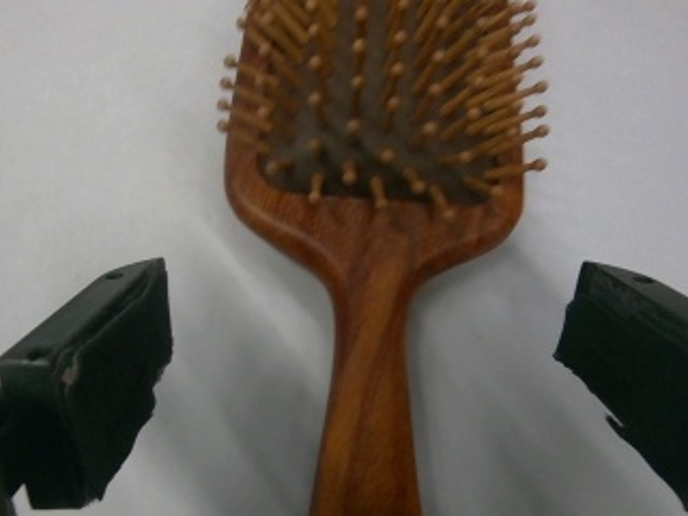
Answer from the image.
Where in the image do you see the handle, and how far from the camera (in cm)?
(x=368, y=355), 10.9 cm
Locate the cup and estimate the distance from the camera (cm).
I don't see the cup anywhere in the frame.
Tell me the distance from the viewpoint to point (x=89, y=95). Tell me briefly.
14.2 cm or so.
